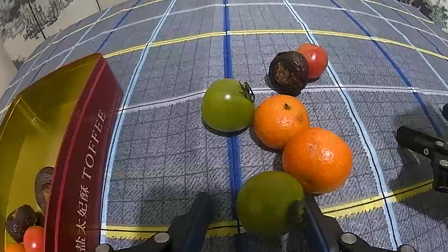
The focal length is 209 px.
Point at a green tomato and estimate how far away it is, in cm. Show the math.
Position in the image: (227, 109)
Edge pixels: (222, 133), (233, 79)
Size in pixels = √((233 − 222)² + (133 − 79)²) = 55 px
True size ≈ 3.7 cm
Depth = focal length × true size ÷ size in pixels = 209 × 3.7 ÷ 55 = 14.1 cm
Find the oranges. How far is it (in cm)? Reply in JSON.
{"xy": [317, 160], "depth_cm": 10.1}
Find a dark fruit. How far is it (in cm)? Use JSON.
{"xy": [288, 72], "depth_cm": 15.7}
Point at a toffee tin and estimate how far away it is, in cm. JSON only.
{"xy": [83, 151], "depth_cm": 10.9}
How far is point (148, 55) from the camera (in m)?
0.211
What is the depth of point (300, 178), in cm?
10.6
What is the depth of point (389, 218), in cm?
11.7
